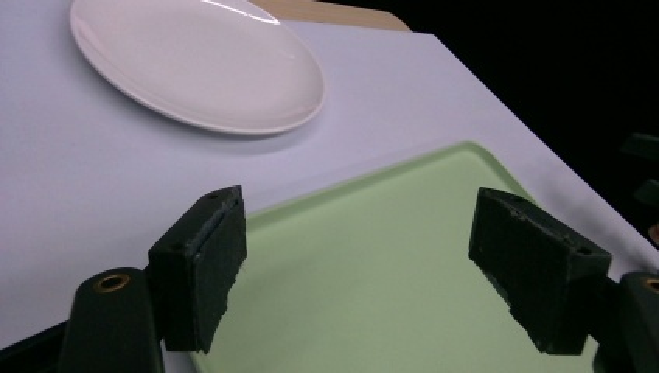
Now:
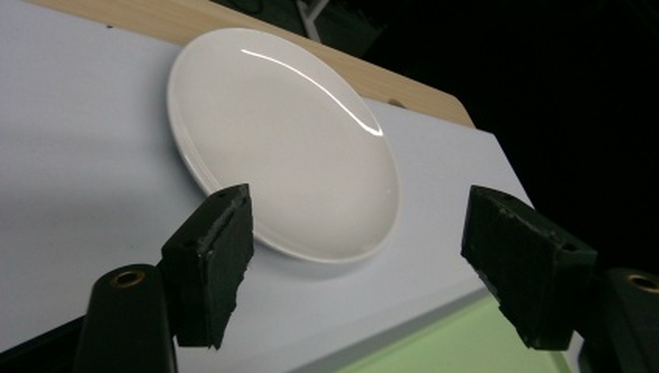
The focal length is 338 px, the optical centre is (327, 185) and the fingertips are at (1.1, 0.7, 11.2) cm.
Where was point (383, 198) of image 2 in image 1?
[306, 81]
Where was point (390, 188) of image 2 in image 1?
[312, 74]
